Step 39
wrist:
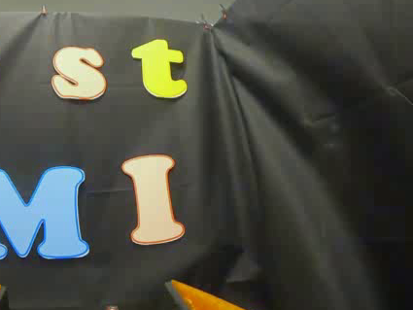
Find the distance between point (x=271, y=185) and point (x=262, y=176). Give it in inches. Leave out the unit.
2.0
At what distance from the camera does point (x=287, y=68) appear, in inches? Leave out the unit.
39.2
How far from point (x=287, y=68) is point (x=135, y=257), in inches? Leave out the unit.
32.5
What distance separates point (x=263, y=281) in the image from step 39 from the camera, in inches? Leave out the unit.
35.0
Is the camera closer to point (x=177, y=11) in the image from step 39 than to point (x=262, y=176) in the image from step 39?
Nope.
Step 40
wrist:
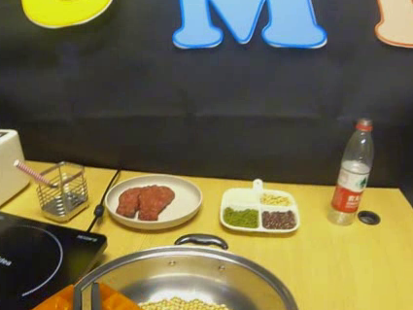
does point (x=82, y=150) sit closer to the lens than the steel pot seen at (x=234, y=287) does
Nope.
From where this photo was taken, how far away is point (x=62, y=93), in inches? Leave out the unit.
30.0
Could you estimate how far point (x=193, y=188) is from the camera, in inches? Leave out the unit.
28.3
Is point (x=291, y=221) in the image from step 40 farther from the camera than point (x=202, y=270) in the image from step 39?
Nope.
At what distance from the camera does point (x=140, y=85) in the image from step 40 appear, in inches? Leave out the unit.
29.0
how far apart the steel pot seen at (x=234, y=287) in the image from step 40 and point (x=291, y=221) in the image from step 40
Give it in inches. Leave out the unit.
10.0
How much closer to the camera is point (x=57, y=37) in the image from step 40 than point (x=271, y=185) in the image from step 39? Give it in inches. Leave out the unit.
9.8
